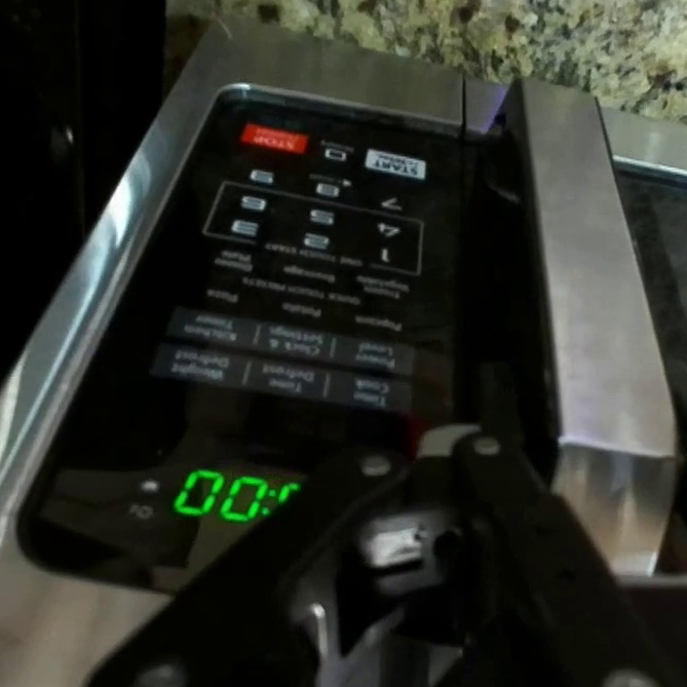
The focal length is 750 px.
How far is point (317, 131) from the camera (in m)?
0.265
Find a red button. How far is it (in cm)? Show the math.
Position in the image: (260, 136)
Edges: (243, 132), (306, 145)
Size in the image = sqrt((306 - 243)^2 + (145 - 132)^2) = 64 px
Actual size: about 2.2 cm
Depth = focal length * actual size / size in the image = 750 * 2.2 / 64 = 25.8 cm
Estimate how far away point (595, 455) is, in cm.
13.7
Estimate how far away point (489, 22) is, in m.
0.320
